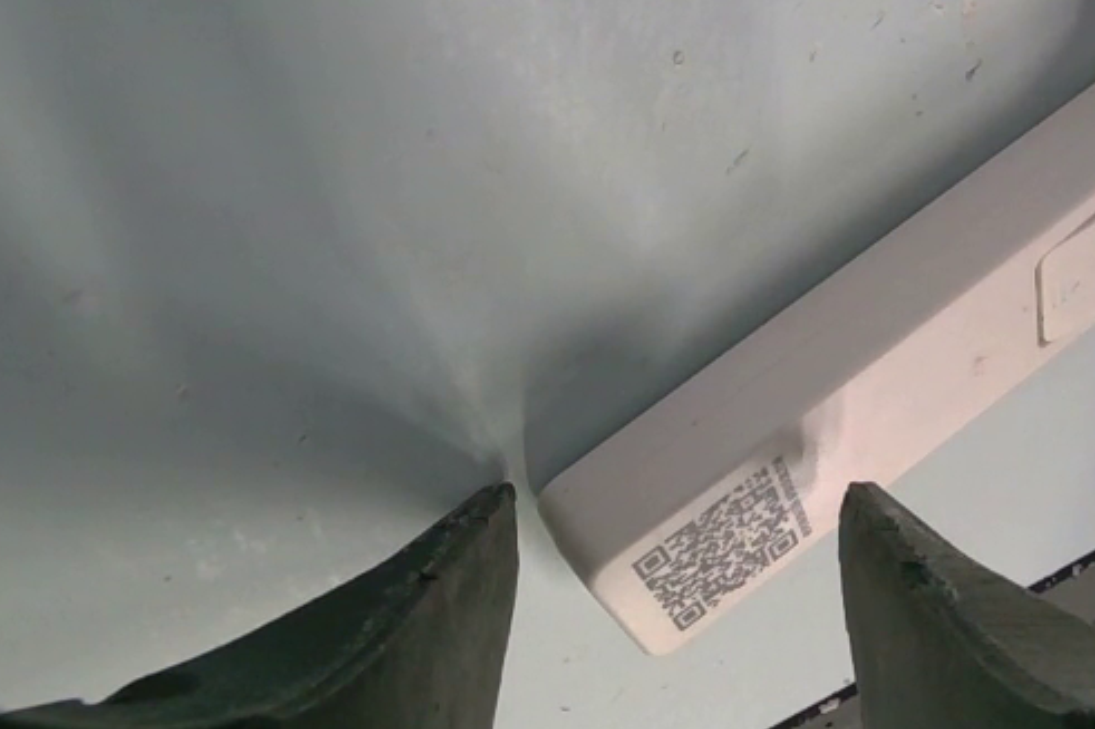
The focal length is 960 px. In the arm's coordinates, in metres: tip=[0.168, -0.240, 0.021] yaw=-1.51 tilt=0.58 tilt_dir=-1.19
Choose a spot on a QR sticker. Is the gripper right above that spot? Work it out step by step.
QR sticker: pixel (745, 531)
Where the gripper would land: (675, 505)
Offset right in the image ≈ 0.009 m
Offset up in the image ≈ -0.006 m
Image right, in the arm's axes = (cos(yaw), sin(yaw)) = (cos(-1.51), sin(-1.51)) = (0.061, -0.998)
Image up, in the arm's axes = (-sin(yaw), cos(yaw)) = (0.998, 0.061)
Move = offset right × image right + offset up × image up = 0.009 × (0.061, -0.998) + (-0.006) × (0.998, 0.061) = (-0.005, -0.009) m
New position = tip + move = (0.168, -0.240) + (-0.005, -0.009) = (0.163, -0.249) m
Length of the move = √((-0.005)² + (-0.009)²) = 0.010 m
Lined up (within 0.02 m)? 0.010 < 0.02, so yes
